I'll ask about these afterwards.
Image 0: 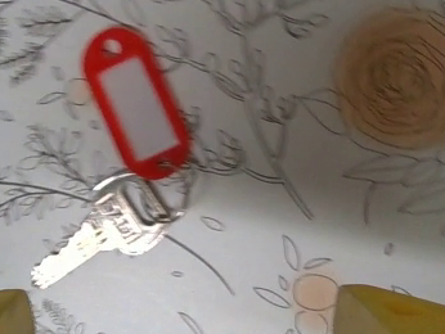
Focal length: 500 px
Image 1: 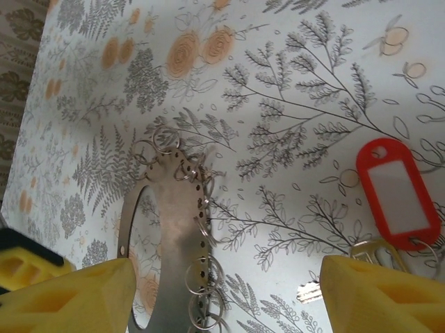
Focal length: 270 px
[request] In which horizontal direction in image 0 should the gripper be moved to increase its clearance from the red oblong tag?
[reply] right
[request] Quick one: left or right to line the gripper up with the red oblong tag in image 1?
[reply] right
